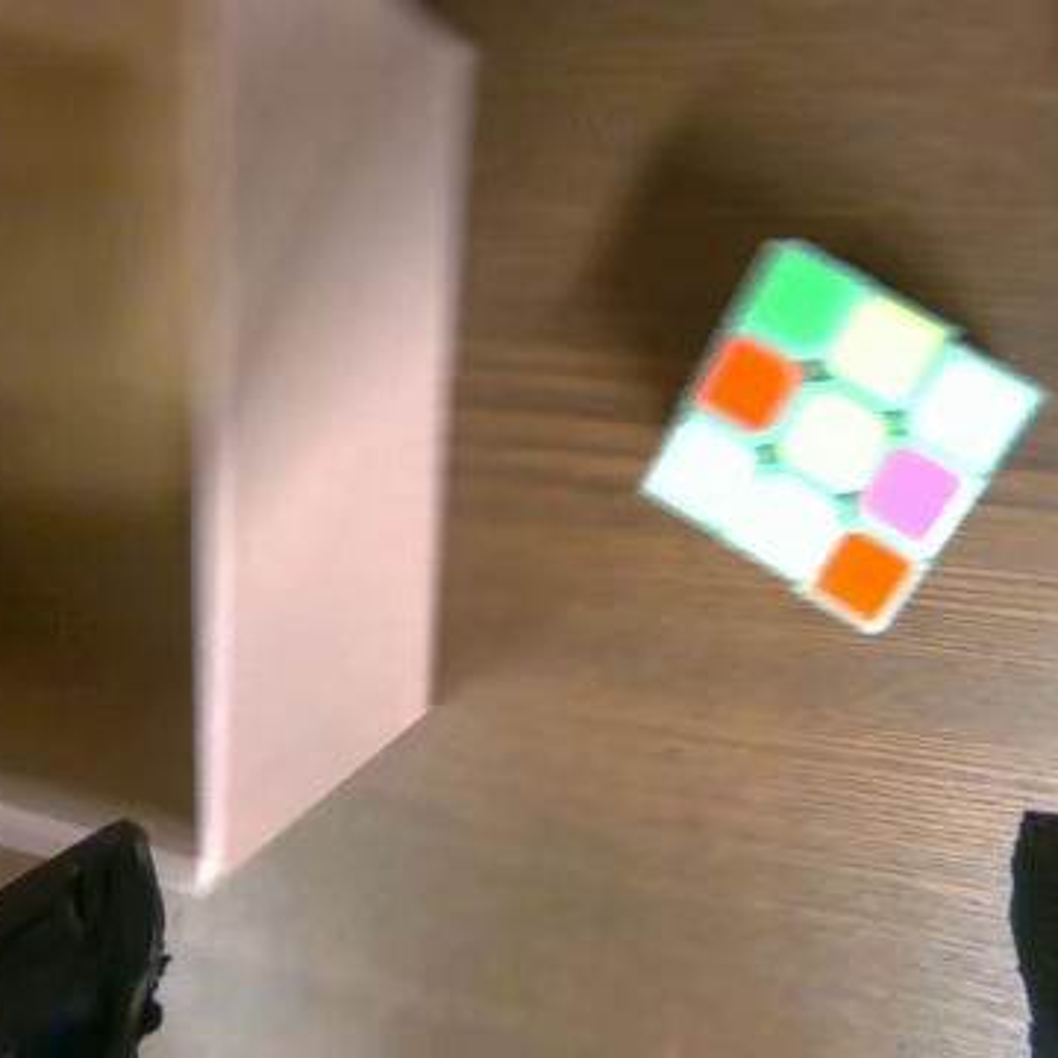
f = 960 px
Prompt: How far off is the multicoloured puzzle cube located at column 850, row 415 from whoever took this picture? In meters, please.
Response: 0.184 m

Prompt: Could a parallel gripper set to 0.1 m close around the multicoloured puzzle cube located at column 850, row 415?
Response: yes

